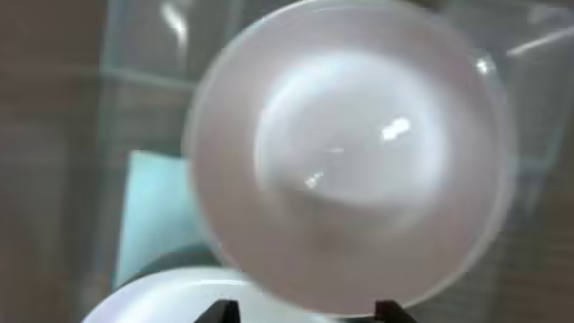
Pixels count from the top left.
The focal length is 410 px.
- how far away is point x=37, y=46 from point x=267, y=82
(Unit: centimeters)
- 14.1 cm
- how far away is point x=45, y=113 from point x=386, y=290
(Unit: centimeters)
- 22.3 cm
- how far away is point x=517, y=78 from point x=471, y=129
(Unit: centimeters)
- 3.3 cm
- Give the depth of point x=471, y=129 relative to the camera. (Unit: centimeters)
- 20.7 cm
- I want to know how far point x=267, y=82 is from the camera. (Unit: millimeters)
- 221 mm
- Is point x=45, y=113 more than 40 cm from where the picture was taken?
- Nope
